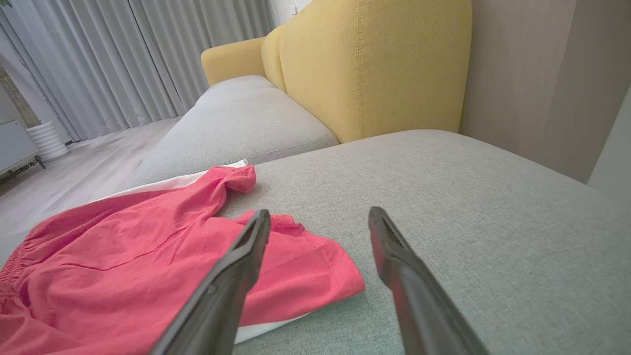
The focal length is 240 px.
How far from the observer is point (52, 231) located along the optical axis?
271mm

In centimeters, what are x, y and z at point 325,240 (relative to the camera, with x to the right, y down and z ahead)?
(0.8, 3.6, 20.8)

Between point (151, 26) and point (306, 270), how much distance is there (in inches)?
150.05

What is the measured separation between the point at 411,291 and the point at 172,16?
151.59 inches

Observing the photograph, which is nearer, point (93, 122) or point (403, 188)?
point (403, 188)

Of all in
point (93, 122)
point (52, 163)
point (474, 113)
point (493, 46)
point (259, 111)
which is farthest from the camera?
point (93, 122)

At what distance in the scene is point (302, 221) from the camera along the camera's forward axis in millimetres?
257

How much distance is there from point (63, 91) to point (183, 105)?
1338 mm

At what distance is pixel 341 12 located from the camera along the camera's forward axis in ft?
1.669

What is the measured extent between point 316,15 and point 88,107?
3705 millimetres

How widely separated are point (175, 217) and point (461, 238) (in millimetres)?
277

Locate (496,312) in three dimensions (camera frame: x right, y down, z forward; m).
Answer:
(0.121, 0.077, 0.160)

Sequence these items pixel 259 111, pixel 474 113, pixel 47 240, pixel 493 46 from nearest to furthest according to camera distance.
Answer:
pixel 47 240 < pixel 493 46 < pixel 474 113 < pixel 259 111

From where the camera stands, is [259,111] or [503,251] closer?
[503,251]

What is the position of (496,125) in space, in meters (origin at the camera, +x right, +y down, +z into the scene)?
(0.423, -0.169, 0.561)

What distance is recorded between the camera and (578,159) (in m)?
0.540

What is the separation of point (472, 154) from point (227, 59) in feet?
8.888

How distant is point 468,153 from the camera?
353mm

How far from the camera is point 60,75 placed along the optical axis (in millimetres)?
2705

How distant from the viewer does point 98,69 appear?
9.199 feet

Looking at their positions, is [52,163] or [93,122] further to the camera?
[93,122]

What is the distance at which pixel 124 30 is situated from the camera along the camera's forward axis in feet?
8.838

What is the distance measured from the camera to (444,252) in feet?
0.671
